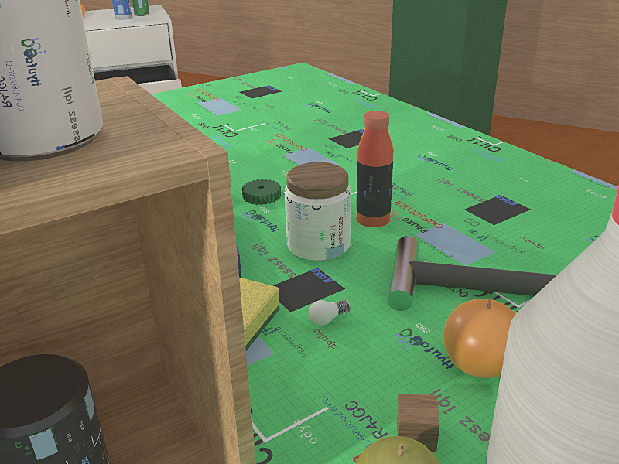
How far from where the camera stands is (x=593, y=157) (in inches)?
110.97

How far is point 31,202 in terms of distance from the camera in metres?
0.288

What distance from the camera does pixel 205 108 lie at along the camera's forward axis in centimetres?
122.2

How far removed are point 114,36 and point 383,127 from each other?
1678 mm

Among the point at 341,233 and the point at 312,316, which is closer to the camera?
the point at 312,316

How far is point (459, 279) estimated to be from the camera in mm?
690

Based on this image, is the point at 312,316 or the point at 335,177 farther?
the point at 335,177

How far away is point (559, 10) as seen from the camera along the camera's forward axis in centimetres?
293.1

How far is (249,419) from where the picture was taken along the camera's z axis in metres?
0.427

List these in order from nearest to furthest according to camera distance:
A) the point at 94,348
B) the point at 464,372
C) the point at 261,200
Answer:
1. the point at 94,348
2. the point at 464,372
3. the point at 261,200

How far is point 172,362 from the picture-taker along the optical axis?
0.536 metres

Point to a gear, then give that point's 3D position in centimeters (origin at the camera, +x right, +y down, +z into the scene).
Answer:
(261, 192), at (-6.5, -5.5, 88.6)

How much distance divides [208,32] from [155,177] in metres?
3.747

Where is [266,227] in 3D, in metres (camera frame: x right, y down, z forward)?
(-0.055, -0.005, 0.828)

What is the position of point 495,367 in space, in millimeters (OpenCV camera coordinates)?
(160, 117, 553)

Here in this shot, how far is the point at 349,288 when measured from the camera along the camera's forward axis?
2.326ft

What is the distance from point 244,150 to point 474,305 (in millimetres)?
571

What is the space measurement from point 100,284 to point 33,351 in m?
0.072

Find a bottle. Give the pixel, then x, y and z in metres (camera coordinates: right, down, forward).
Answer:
(374, 171), at (0.080, -0.074, 0.784)
